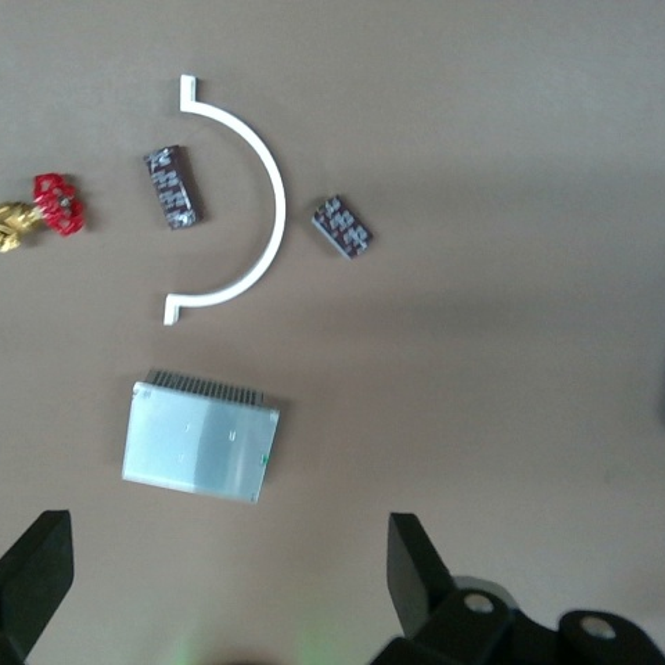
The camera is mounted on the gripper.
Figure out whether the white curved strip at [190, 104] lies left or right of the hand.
left

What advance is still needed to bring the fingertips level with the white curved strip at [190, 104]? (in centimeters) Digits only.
26.3

